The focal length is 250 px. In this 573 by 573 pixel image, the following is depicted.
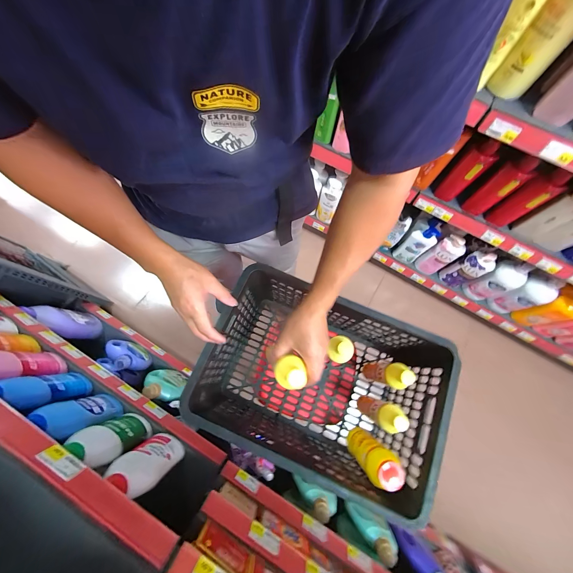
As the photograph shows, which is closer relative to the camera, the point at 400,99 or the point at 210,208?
the point at 400,99

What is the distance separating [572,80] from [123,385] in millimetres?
1236

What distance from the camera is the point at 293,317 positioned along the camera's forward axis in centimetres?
39.8

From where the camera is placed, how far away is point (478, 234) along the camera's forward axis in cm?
85.4

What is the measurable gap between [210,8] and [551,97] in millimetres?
734

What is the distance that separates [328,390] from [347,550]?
34.0 centimetres

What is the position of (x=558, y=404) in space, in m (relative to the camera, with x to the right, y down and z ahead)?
(1.529, 0.661, 1.382)

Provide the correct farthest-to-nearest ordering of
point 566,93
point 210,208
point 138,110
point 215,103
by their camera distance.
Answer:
point 566,93 > point 210,208 > point 215,103 > point 138,110

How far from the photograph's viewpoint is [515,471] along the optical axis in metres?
1.530

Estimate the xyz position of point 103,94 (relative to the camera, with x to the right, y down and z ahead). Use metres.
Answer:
(-0.136, -0.142, 0.183)

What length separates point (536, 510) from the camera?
57.06 inches

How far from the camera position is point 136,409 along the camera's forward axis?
0.652 m

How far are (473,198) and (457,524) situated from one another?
6.873 ft

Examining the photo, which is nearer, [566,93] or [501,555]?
[566,93]

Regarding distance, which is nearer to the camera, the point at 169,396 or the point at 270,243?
the point at 270,243

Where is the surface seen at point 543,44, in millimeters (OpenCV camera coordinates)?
(489, -461, 469)

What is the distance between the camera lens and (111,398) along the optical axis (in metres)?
0.632

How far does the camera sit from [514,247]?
0.818 metres

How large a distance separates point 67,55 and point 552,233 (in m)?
1.111

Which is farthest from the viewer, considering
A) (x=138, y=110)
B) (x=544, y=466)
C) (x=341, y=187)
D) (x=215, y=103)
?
(x=544, y=466)

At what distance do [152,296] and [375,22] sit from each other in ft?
4.487

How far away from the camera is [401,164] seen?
26.7cm

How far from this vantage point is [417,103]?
215 millimetres
